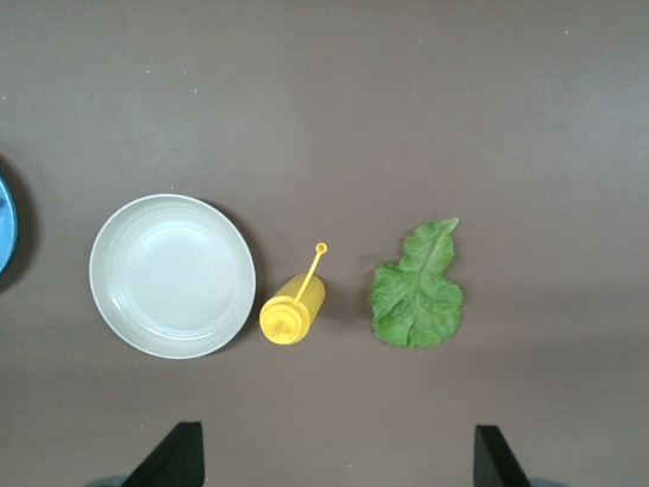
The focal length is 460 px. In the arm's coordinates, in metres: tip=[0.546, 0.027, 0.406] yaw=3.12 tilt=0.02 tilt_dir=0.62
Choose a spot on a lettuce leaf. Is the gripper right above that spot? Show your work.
Lettuce leaf: pixel (416, 304)
Going straight down, the gripper lands at: (365, 274)
Error right in the image ≈ 0.061 m
Error up in the image ≈ -0.035 m
Image right, in the arm's axes = (cos(yaw), sin(yaw)) = (cos(3.12), sin(3.12)) = (-1.000, 0.022)
Image up, in the arm's axes = (-sin(yaw), cos(yaw)) = (-0.022, -1.000)
Move = error right × image right + error up × image up = 0.061 × (-1.000, 0.022) + (-0.035) × (-0.022, -1.000) = (-0.060, 0.036) m
New position = tip + move = (0.546, 0.027) + (-0.060, 0.036) = (0.486, 0.063) m
Distance to move = √((-0.060)² + 0.036²) = 0.070 m
Lined up (within 0.02 m)? 0.070 ≥ 0.02, so no
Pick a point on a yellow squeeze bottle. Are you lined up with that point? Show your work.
Yellow squeeze bottle: pixel (289, 312)
Going straight down, the gripper lands at: (365, 274)
Error right in the image ≈ -0.066 m
Error up in the image ≈ -0.012 m
Image right, in the arm's axes = (cos(yaw), sin(yaw)) = (cos(3.12), sin(3.12)) = (-1.000, 0.022)
Image up, in the arm's axes = (-sin(yaw), cos(yaw)) = (-0.022, -1.000)
Move = error right × image right + error up × image up = -0.066 × (-1.000, 0.022) + (-0.012) × (-0.022, -1.000) = (0.066, 0.011) m
New position = tip + move = (0.546, 0.027) + (0.066, 0.011) = (0.612, 0.038) m
Distance to move = √(0.066² + 0.011²) = 0.067 m
Lined up (within 0.02 m)? 0.067 ≥ 0.02, so no
